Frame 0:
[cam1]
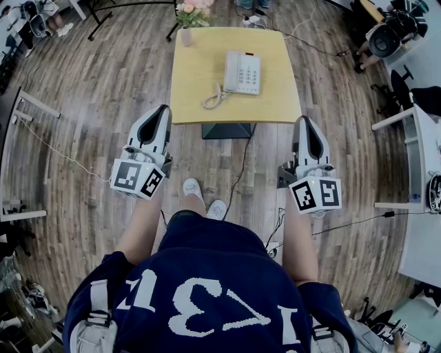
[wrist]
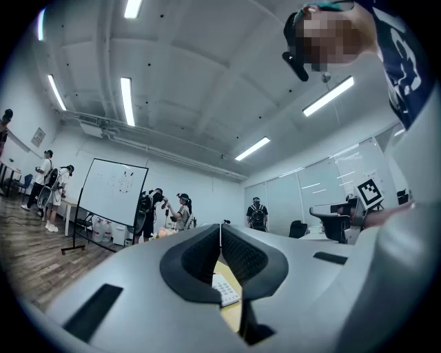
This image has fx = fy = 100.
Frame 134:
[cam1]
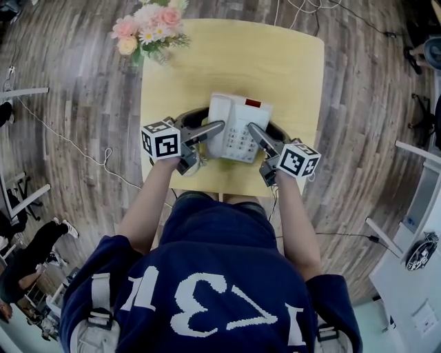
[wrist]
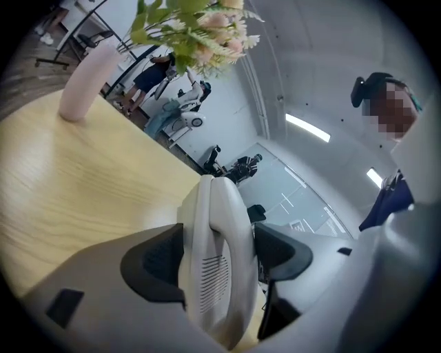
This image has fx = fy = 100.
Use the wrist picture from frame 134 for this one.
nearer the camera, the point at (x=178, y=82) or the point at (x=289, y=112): The point at (x=178, y=82)
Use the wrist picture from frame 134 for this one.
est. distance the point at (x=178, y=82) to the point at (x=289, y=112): 11.7 feet
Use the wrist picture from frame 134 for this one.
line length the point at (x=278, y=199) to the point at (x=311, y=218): 3.2 feet
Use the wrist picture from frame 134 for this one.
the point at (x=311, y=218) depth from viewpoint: 6.5 feet
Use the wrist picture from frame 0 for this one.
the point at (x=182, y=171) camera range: 11.9 feet
